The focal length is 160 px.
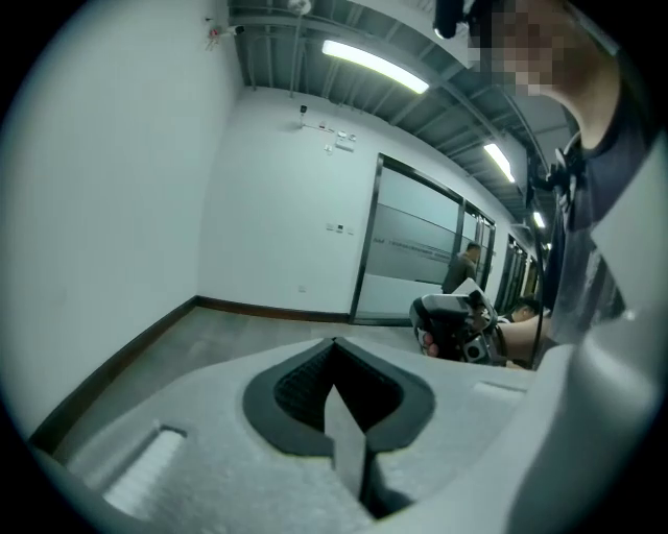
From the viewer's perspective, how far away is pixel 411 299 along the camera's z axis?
2.623 meters

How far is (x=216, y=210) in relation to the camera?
65.94 inches

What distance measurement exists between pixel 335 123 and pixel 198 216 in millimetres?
2271

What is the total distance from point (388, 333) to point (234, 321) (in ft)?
7.031

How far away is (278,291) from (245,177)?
5.076 ft

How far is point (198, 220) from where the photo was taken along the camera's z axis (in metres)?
1.557

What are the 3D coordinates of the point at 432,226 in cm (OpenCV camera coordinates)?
(181.6, -64.7, 253.6)

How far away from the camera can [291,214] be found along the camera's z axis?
193.4 cm

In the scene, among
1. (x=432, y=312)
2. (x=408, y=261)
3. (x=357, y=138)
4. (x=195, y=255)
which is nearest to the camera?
(x=432, y=312)

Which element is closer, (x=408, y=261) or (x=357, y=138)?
(x=357, y=138)

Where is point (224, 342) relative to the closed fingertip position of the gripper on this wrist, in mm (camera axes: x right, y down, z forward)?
(-1081, 751, 1187)

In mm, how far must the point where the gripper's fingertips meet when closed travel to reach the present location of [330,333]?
2037

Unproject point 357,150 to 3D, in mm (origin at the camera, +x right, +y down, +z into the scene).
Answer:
(371, -1650, 2019)

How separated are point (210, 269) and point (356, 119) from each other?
3.054m

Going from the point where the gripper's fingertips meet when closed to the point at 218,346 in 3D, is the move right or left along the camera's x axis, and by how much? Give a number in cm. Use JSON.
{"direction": "left", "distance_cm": 109.5}

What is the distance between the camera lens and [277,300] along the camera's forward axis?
6.676ft

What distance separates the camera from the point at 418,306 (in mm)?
172

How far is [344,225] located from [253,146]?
5.436 feet

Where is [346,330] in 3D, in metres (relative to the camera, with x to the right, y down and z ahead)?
(0.192, 0.949, 2.096)

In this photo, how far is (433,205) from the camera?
2492 mm

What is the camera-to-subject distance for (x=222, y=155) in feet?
5.185

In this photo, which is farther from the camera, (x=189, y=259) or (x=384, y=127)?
(x=384, y=127)

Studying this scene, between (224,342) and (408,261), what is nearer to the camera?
(224,342)

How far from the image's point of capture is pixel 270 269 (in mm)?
1961

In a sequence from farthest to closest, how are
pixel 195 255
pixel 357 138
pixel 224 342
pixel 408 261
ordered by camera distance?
pixel 408 261
pixel 357 138
pixel 195 255
pixel 224 342

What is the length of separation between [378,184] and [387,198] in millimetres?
272

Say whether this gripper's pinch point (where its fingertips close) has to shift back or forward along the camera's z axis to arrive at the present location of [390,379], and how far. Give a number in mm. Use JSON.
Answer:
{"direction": "back", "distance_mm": 51}
